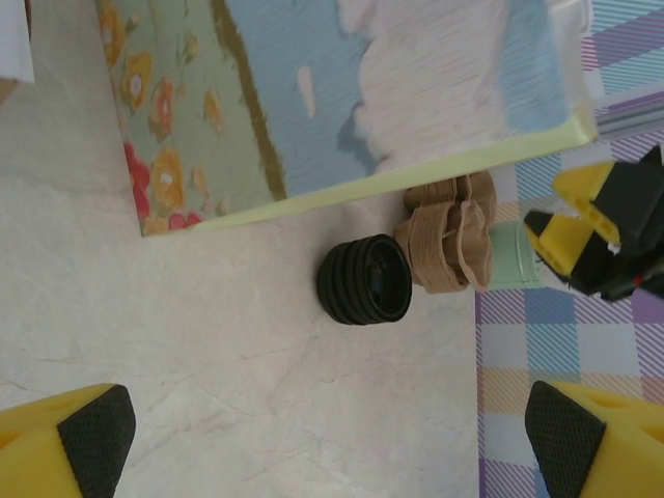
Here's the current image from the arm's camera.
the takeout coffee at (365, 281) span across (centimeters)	10.4
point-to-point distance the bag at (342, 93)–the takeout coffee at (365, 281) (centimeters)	24.5
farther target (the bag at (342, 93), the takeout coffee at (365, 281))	takeout coffee
